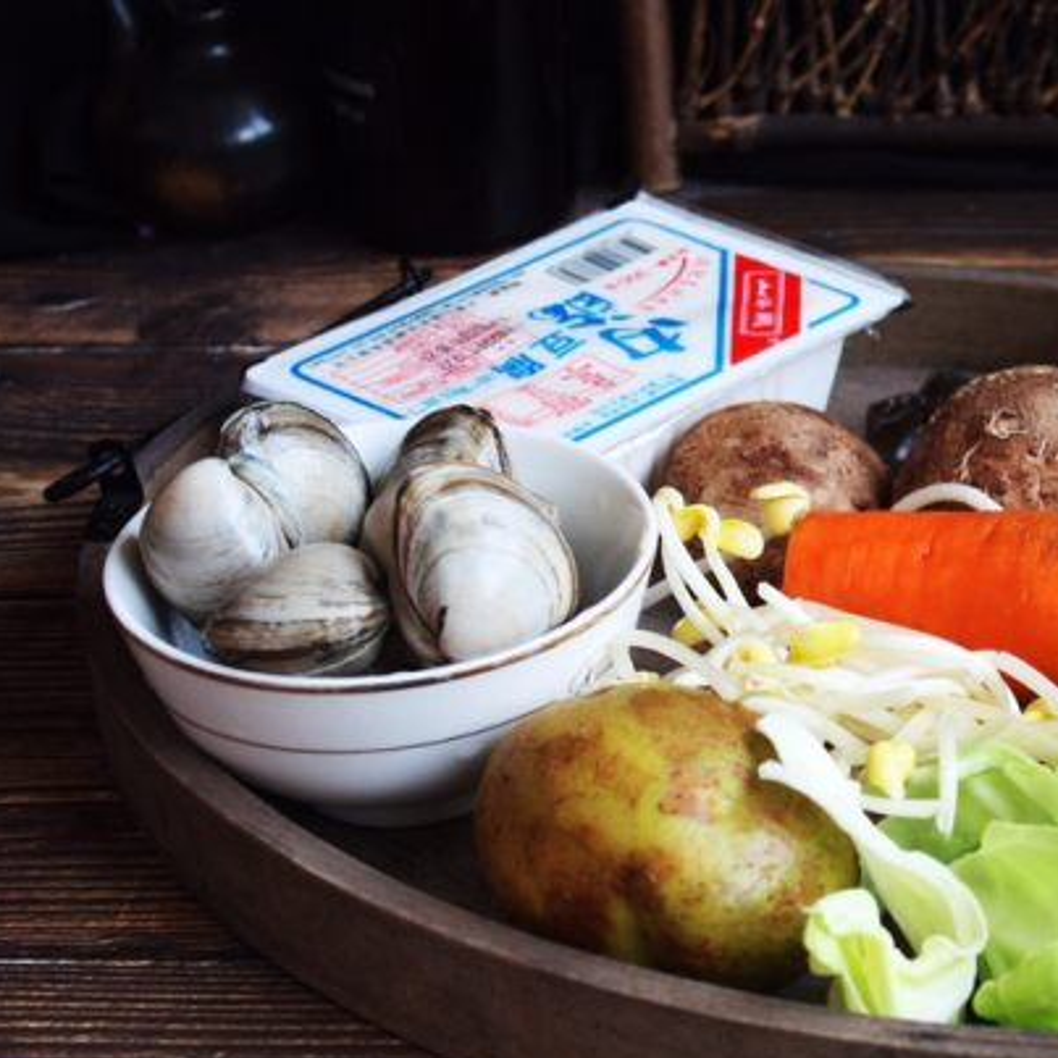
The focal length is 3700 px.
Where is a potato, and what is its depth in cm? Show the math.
Position in the image: (657, 836)
Edge pixels: (486, 765), (851, 886)
Size in pixels = sqrt((851 - 486)^2 + (886 - 765)^2) = 385 px
Physical size: about 7.8 cm
Distance = focal length * physical size / size in pixels = 3700 * 7.8 / 385 = 75.0 cm
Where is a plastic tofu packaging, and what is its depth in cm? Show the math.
Position in the image: (597, 332)
Edge pixels: (245, 379), (901, 295)
Size in pixels = sqrt((901 - 245)^2 + (379 - 295)^2) = 661 px
Physical size: about 17.1 cm
Distance = focal length * physical size / size in pixels = 3700 * 17.1 / 661 = 95.7 cm
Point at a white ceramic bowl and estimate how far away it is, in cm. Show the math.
Position in the image: (413, 707)
Edge pixels: (192, 739), (649, 565)
Size in pixels = sqrt((649 - 192)^2 + (739 - 565)^2) = 489 px
Physical size: about 10.4 cm
Distance = focal length * physical size / size in pixels = 3700 * 10.4 / 489 = 78.7 cm
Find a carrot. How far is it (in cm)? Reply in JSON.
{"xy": [1004, 584], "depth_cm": 85.4}
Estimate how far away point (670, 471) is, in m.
0.91
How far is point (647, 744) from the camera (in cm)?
75.6
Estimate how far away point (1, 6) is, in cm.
117.2
